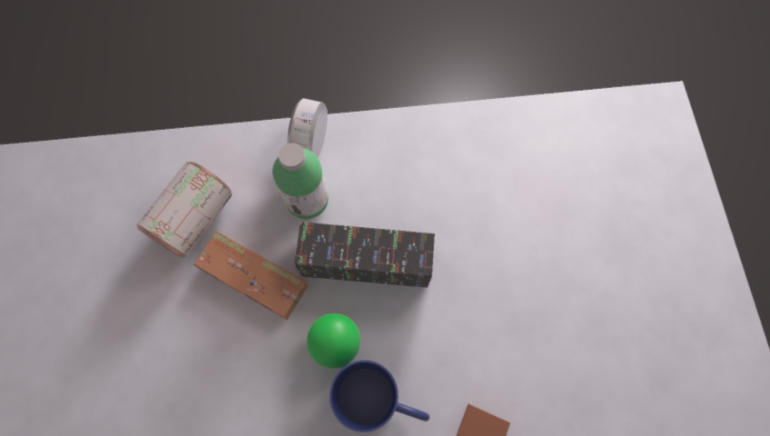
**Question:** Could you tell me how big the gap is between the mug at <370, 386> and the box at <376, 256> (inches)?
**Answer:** 4.2 in.

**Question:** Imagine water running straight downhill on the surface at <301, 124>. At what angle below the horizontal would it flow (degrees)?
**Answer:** 17 degrees.

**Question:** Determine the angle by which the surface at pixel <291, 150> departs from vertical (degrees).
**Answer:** 90 degrees.

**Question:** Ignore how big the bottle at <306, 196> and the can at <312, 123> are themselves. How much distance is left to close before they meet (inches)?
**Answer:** 0.4 in.

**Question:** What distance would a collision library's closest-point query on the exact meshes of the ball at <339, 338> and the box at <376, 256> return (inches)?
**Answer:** 2.0 in.

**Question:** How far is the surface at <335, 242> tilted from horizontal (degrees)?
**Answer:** 0 degrees.

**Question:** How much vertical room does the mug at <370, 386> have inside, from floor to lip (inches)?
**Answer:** 3.0 in.

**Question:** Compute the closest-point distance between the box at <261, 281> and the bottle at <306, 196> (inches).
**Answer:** 2.9 in.

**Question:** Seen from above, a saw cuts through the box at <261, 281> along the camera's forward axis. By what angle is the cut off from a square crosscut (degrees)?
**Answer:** 29 degrees.

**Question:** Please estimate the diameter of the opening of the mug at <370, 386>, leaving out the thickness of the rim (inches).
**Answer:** 2.9 in.

